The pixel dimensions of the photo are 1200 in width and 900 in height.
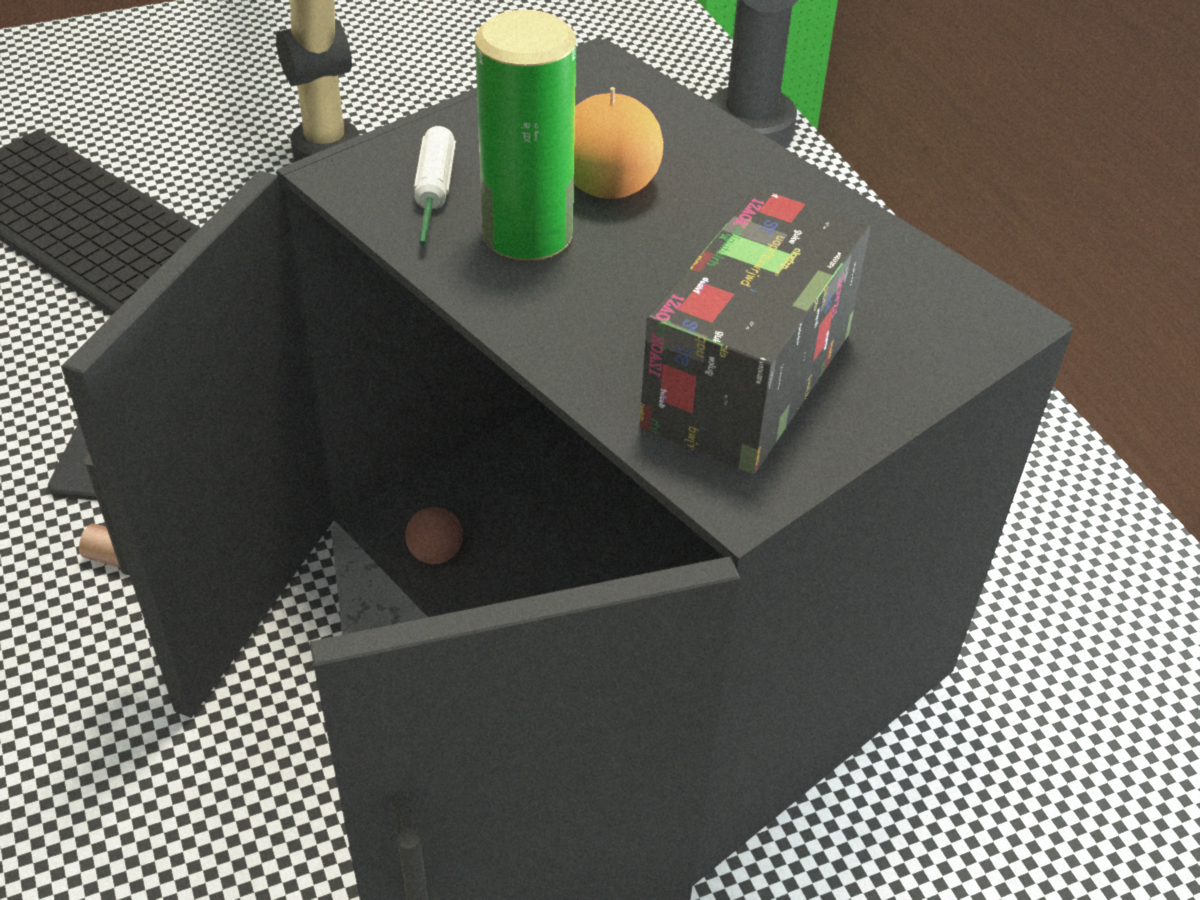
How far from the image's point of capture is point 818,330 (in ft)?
2.330

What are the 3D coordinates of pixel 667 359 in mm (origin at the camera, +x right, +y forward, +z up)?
(33, 682, 44)

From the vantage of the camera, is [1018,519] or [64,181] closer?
[1018,519]

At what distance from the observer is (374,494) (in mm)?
1113

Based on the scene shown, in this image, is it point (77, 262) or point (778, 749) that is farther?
point (77, 262)

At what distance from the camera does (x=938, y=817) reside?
36.92 inches

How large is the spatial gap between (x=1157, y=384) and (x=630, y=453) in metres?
2.033

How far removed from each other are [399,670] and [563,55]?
0.326m

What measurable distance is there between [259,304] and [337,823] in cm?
34.1

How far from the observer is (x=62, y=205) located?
4.451 feet

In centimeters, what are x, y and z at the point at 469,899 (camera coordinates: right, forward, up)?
(-7.4, 80.3, -25.6)

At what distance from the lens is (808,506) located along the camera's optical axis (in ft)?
2.261

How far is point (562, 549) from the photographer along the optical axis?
1.083m

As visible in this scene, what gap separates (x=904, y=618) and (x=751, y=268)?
0.289m

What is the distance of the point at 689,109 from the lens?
938mm

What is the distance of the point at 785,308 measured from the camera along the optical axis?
0.678 metres

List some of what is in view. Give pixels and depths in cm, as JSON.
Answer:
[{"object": "box", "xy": [751, 328], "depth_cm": 66.7}, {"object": "can", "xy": [526, 133], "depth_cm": 75.3}]

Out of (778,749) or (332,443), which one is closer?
(778,749)
